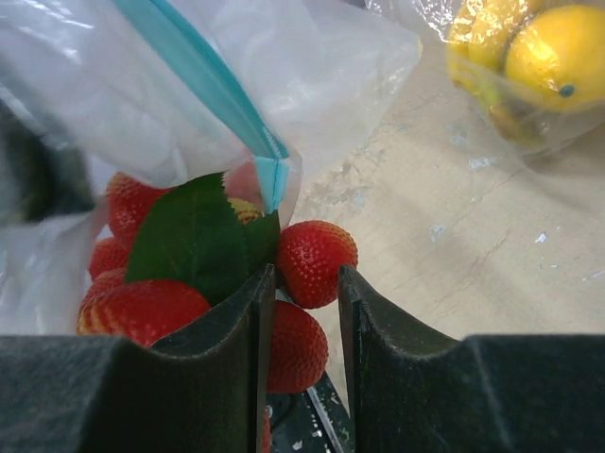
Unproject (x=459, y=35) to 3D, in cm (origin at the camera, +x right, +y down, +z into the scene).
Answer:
(10.1, -13.2, 24.6)

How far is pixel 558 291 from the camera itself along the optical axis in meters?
0.25

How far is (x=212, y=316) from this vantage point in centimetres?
9.1

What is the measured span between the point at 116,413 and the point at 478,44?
277 millimetres

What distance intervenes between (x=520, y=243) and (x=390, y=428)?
0.26m

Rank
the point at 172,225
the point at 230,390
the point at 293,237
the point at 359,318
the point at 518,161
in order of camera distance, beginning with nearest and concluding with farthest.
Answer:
the point at 230,390, the point at 359,318, the point at 172,225, the point at 293,237, the point at 518,161

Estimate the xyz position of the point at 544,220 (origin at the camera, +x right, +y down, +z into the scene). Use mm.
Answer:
(175, -8, 273)

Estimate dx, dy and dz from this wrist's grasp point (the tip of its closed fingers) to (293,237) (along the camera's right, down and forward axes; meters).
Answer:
(-0.005, -0.013, 0.008)

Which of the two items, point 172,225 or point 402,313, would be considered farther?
point 172,225

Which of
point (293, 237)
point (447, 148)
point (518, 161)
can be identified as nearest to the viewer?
point (293, 237)

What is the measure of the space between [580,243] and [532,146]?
0.07 metres

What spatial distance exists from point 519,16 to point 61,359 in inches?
10.82

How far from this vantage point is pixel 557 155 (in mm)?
280

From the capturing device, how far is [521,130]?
255 mm

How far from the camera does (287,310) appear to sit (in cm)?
15.2

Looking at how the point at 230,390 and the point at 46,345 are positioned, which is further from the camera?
the point at 230,390

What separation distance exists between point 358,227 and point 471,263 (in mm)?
134

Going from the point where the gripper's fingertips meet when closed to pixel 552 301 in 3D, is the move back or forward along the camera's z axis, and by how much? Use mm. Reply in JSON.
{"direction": "forward", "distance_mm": 104}

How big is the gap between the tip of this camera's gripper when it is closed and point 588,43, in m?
0.20

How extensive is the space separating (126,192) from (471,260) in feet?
0.86

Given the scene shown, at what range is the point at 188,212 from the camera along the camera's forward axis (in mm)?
136

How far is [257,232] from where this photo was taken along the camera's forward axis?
0.487 feet

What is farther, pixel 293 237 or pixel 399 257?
pixel 399 257

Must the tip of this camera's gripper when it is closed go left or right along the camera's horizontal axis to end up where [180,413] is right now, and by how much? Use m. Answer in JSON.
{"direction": "left", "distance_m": 0.016}

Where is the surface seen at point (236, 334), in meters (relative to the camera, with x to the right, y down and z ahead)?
(-0.016, 0.022, 0.080)

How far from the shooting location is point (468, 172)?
0.33 meters

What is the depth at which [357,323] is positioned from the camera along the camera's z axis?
3.61 inches
